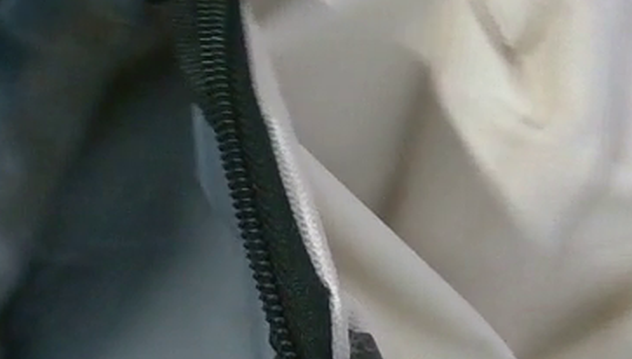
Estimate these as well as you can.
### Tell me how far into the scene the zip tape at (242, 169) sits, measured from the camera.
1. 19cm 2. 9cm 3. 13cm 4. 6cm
3

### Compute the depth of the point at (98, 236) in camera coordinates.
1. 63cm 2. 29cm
2

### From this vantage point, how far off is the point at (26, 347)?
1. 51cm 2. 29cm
2

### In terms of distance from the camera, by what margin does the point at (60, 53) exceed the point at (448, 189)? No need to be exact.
4cm.

